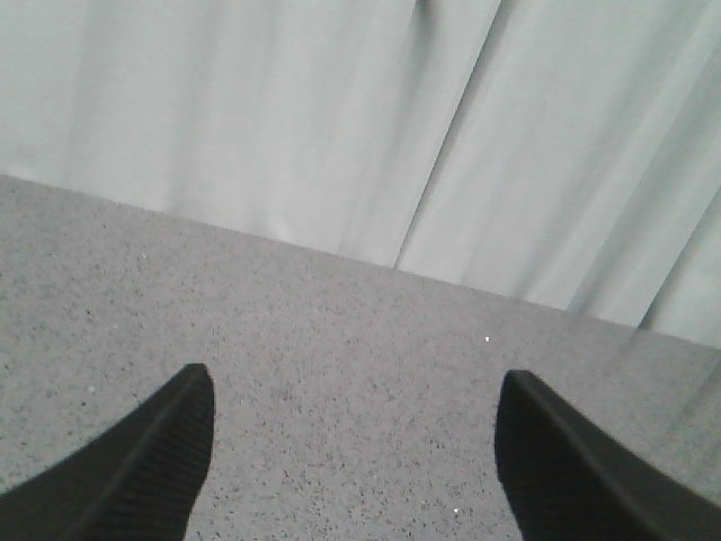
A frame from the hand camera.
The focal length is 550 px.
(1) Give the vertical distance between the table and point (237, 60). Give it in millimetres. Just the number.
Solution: 161
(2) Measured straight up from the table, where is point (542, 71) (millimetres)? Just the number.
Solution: 257
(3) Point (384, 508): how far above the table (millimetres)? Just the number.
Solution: 0
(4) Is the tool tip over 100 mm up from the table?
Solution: yes
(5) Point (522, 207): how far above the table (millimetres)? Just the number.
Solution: 111
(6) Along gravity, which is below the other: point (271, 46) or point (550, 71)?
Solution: point (271, 46)
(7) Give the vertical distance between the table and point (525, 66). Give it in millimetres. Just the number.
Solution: 255
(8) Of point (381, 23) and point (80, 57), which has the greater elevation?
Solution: point (381, 23)
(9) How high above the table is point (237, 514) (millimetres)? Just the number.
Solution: 0
